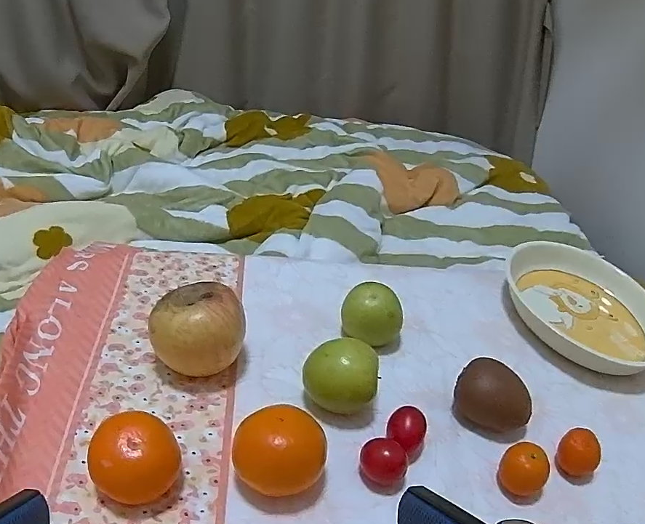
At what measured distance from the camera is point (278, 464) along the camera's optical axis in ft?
0.969

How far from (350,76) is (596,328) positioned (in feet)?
4.025

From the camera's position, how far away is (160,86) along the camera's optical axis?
4.893 ft

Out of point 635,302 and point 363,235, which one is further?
point 363,235

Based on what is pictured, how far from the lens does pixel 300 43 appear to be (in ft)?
4.937

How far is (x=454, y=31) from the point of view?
60.14 inches

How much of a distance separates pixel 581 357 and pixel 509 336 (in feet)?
0.240

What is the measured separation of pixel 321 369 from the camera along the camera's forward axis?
36.3 centimetres

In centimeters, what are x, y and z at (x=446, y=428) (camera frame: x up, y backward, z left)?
(-11.9, -38.3, -9.5)

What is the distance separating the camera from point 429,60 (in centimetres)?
155.8

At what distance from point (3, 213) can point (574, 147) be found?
1.377 m

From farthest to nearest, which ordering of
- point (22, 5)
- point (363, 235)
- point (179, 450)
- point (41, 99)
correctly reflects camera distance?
point (41, 99), point (22, 5), point (363, 235), point (179, 450)

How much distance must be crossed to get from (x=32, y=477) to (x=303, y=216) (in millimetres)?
693

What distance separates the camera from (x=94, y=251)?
52.6 centimetres

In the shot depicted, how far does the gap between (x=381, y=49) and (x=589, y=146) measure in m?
0.644

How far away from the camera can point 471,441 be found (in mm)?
375

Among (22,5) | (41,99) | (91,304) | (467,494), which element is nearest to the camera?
(467,494)

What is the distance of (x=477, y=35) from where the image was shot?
152.4 cm

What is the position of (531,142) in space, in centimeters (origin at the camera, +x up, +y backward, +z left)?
(39.1, -158.1, -65.4)

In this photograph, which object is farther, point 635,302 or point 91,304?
point 635,302

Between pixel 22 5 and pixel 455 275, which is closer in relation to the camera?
pixel 455 275

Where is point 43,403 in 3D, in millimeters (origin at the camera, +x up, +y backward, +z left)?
(-99, -348, 202)

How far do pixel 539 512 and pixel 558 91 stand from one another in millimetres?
1391
